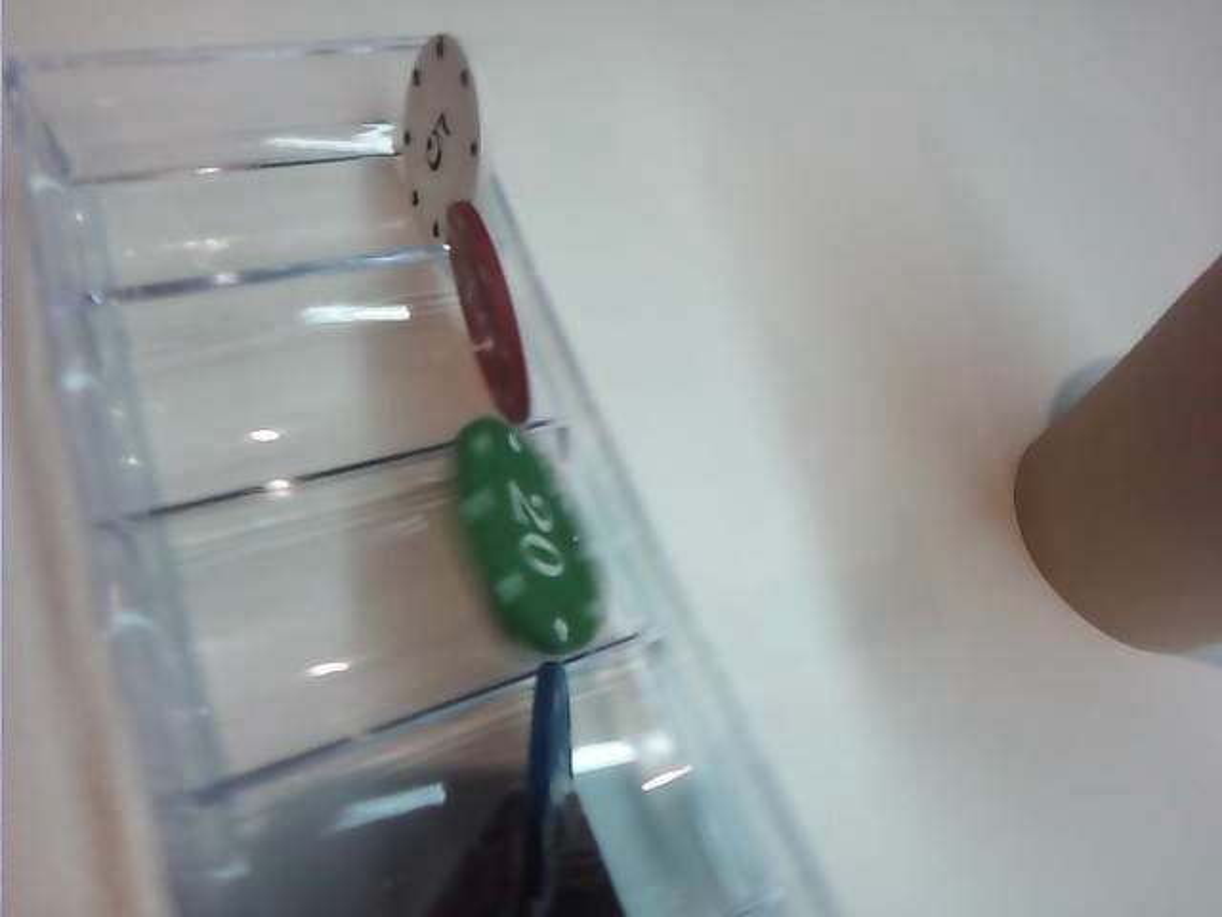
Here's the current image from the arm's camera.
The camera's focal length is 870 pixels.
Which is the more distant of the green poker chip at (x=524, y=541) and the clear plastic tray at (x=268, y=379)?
the clear plastic tray
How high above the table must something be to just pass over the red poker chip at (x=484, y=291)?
around 3.6 cm
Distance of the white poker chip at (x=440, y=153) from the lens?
around 16.2 cm
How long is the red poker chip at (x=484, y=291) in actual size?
around 3.8 cm
